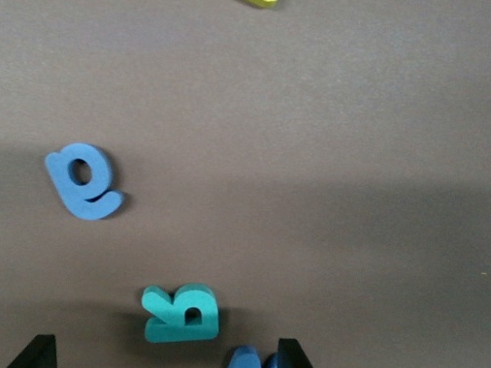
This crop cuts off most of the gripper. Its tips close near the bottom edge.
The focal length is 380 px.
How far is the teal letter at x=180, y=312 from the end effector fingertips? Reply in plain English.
The Euclidean distance from the gripper fingertips to the teal letter at x=180, y=312 is 2.0 cm.
